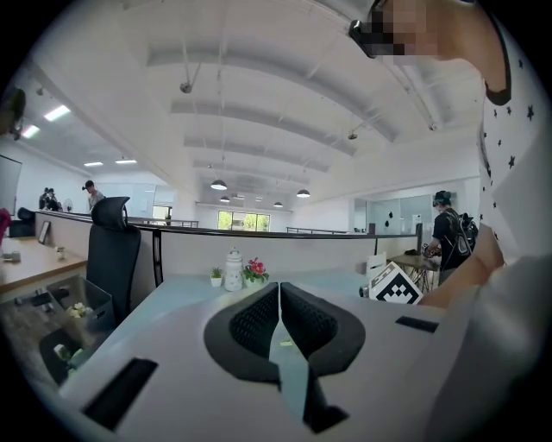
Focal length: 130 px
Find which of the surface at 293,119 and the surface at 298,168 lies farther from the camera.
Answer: surface at 298,168
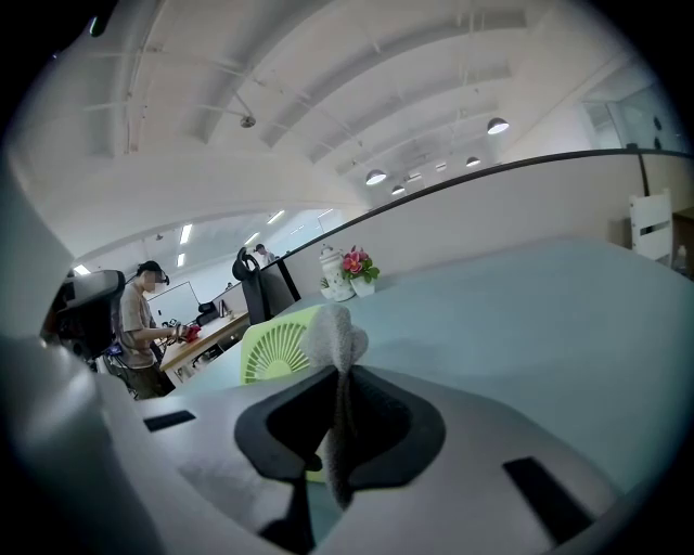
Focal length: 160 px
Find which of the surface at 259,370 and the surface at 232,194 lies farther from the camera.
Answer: surface at 232,194
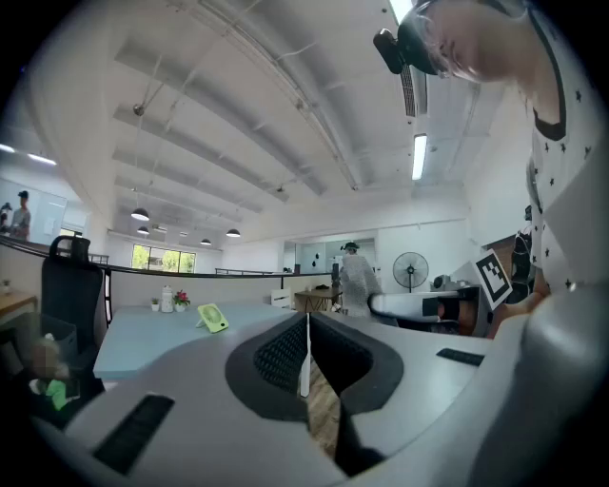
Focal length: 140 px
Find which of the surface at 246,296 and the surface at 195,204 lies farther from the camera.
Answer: surface at 195,204
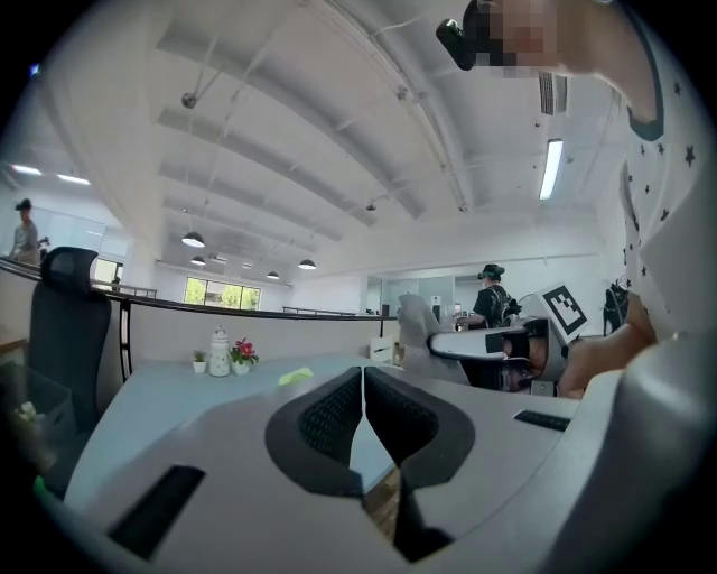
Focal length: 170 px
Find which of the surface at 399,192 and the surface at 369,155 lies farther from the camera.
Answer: surface at 399,192
